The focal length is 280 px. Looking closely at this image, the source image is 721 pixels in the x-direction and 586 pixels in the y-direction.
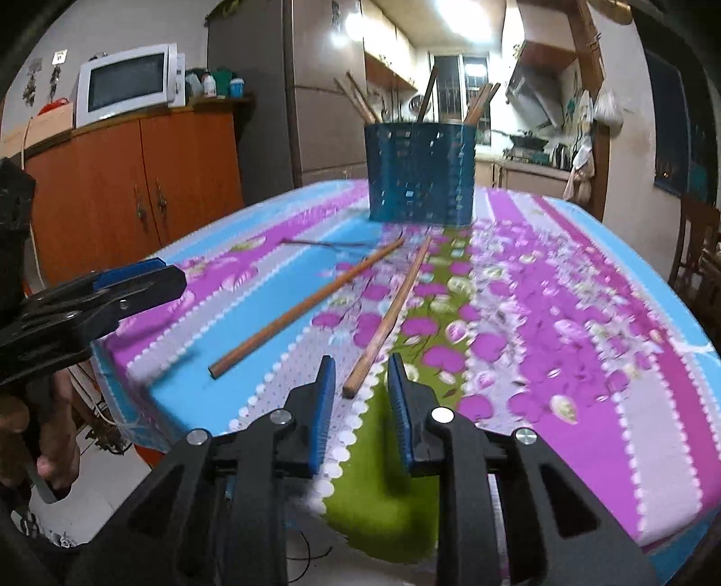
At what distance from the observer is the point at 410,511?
3.10 inches

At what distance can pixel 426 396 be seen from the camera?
0.093 metres

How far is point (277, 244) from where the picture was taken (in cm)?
32.8

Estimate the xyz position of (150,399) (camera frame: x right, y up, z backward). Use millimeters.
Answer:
(-129, -61, -124)

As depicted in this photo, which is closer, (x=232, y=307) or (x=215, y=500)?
(x=215, y=500)

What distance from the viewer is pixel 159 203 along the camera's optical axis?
26.64 inches

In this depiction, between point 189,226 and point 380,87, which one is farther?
point 380,87

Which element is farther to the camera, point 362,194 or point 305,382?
point 362,194

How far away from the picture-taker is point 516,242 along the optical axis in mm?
299

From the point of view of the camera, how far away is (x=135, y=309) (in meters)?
0.104

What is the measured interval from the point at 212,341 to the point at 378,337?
115mm

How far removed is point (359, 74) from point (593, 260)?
1.385 m

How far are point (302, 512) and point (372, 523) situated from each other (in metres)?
0.027

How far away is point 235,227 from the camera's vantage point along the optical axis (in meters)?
0.433

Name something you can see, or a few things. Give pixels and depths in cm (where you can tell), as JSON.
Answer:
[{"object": "microwave", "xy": [128, 83]}, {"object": "blue perforated utensil holder", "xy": [421, 173], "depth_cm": 31.9}, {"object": "orange cabinet", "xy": [134, 189]}]

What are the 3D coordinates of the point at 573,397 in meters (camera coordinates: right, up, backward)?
(0.113, -0.053, -0.109)

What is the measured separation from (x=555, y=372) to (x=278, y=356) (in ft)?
0.541

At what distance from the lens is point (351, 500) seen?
0.084m
